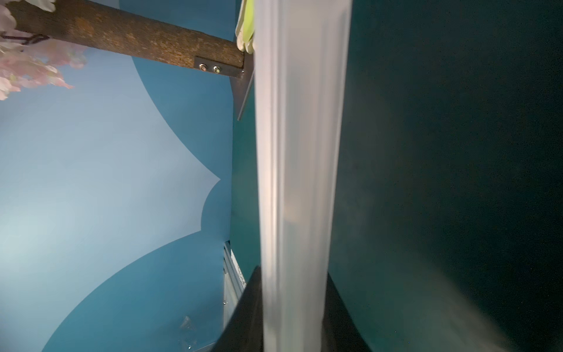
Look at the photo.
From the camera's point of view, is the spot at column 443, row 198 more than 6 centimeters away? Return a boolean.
true
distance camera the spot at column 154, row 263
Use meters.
0.453
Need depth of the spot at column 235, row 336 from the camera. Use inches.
2.4
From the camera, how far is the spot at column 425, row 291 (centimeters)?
9.8
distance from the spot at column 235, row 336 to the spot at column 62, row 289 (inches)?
22.0
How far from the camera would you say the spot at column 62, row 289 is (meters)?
0.387
